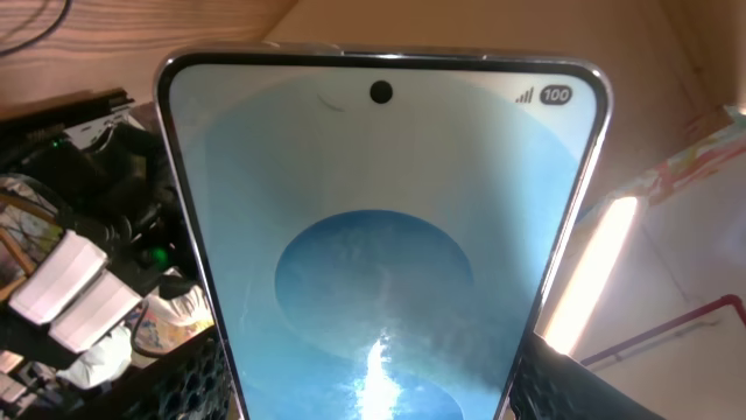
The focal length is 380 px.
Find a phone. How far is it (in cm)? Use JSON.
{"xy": [381, 170], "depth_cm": 6.6}
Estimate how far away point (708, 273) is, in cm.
231.5
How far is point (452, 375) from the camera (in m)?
0.091
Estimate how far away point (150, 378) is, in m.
0.065
